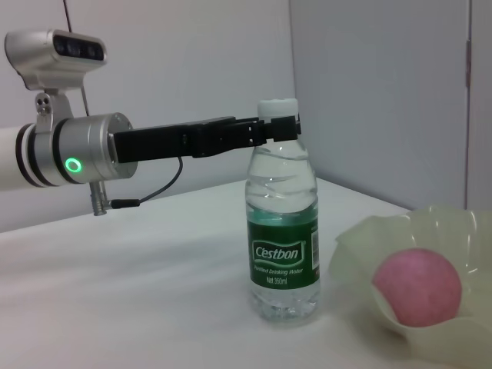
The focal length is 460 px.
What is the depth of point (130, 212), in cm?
67.9
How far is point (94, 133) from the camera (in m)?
0.37
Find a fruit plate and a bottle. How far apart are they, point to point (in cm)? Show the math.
Fruit plate: at (455, 234), depth ≈ 43.9 cm
Bottle: at (280, 184), depth ≈ 34.9 cm
Offset in the image plane ≈ 17.5 cm
Depth offset = 43.9 − 34.9 = 9.0 cm
Distance = √(offset in the image plane² + depth offset²) = √(17.5² + 9.0²) = 19.7 cm
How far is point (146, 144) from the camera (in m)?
0.36
